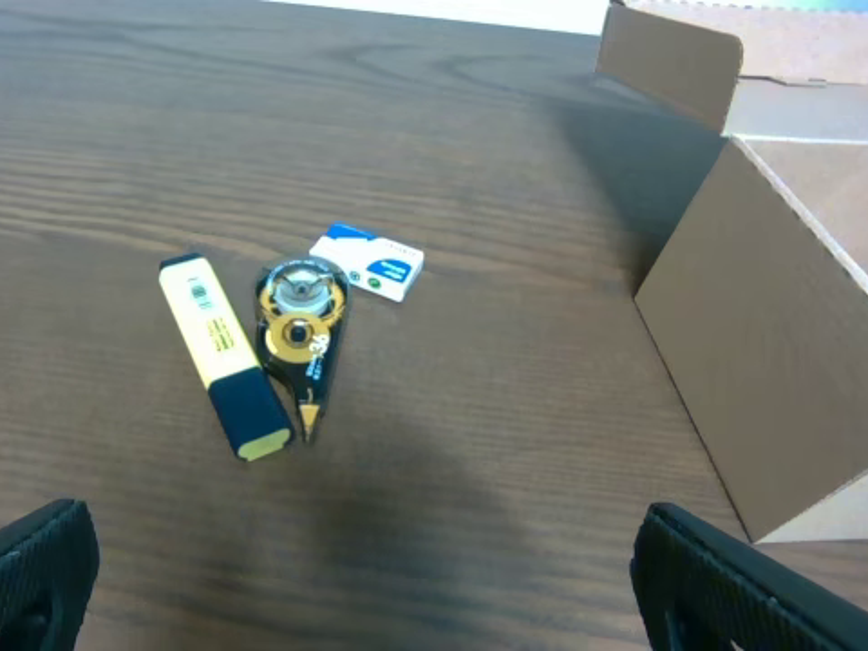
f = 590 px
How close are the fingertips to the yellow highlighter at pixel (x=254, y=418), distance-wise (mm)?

Estimated at 146 millimetres.

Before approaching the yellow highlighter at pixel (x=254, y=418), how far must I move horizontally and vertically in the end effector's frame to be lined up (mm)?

The gripper should go 42 millimetres left and 64 millimetres down.

